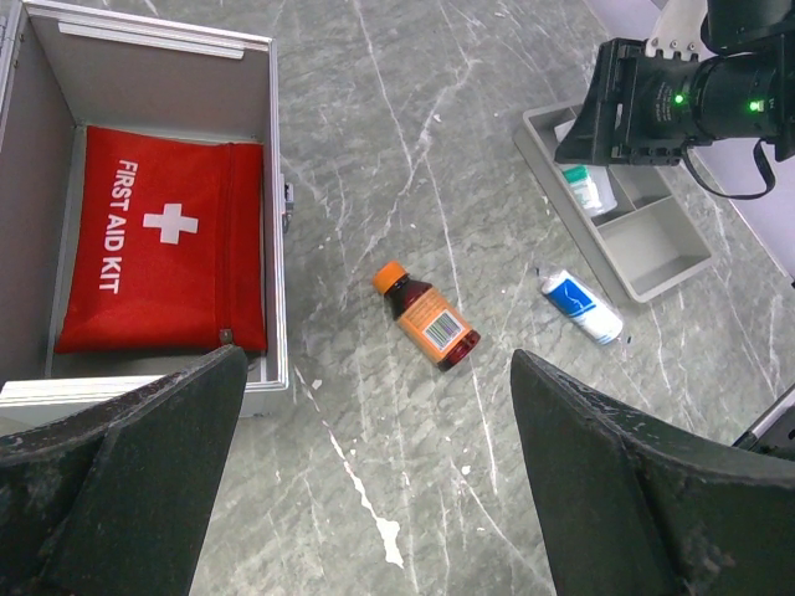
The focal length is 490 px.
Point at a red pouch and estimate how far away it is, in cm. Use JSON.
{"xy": [167, 276], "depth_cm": 34.0}
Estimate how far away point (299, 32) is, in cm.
50.8
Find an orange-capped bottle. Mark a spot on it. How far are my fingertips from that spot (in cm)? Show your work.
Where the fingertips would meet: at (400, 362), depth ≈ 14.9 cm
Orange-capped bottle: at (424, 313), depth ≈ 39.4 cm
Forward = object depth − fingertip depth = 39.4 − 14.9 = 24.5 cm
Right of the fingertips ≈ 2.1 cm
Down from the fingertips ≈ -0.9 cm
Distance = √(forward² + right² + down²) = √(24.5² + 2.1² + (-0.9)²) = 24.6 cm
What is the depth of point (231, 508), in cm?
34.2
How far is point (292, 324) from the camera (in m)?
0.400
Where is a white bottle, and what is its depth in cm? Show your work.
Pixel: (567, 292)
Opposite edges: (540, 269), (617, 336)
Span in pixels = √((617 − 540)² + (336 − 269)²) = 102 px
Actual span ≈ 9.8 cm
Distance from the camera = focal length × actual span ÷ span in pixels = 490 × 9.8 ÷ 102 = 47.1 cm
